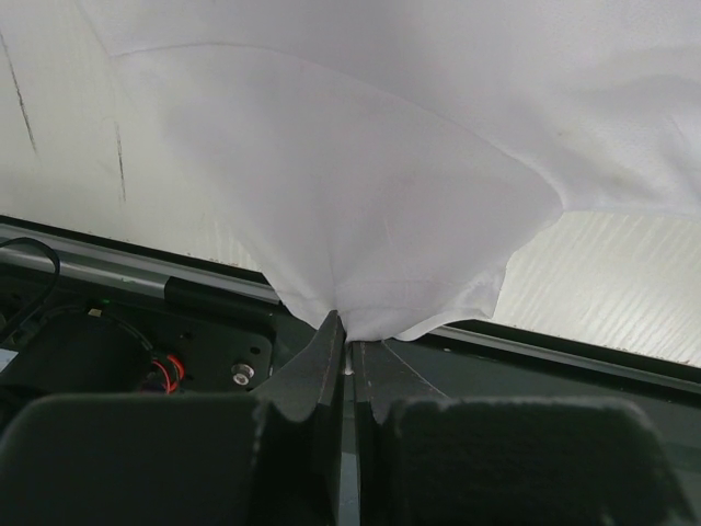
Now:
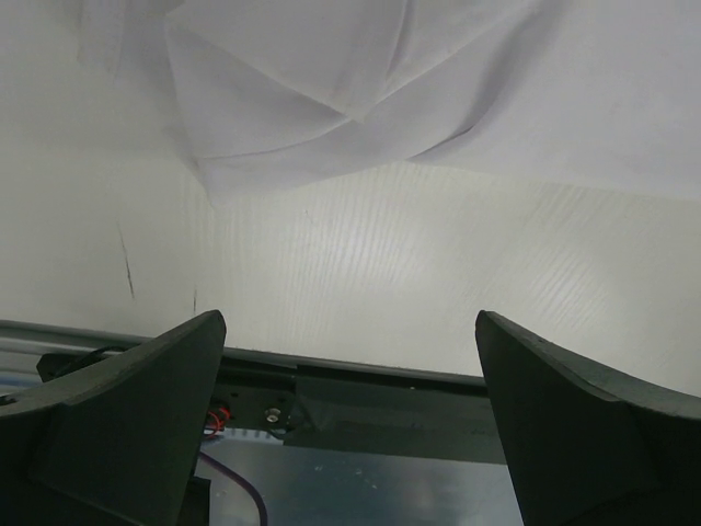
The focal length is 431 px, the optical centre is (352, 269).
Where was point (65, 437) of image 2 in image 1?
on the gripper
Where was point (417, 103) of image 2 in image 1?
out of view
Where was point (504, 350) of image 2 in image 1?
on the gripper
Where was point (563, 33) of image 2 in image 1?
out of view
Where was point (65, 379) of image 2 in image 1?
on the gripper
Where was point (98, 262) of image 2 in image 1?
out of view
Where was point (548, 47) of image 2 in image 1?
out of view
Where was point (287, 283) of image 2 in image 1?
[257, 124]
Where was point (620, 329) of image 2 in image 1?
out of view
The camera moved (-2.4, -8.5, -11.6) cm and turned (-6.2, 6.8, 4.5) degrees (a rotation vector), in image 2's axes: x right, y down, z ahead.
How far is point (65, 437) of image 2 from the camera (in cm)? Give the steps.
Match in image 1: it moves with the camera, so can't triangulate
Depth by eye: about 6.8 cm
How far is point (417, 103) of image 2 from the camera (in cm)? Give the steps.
Match in image 1: out of view, so can't triangulate
Depth by eye: about 19.5 cm
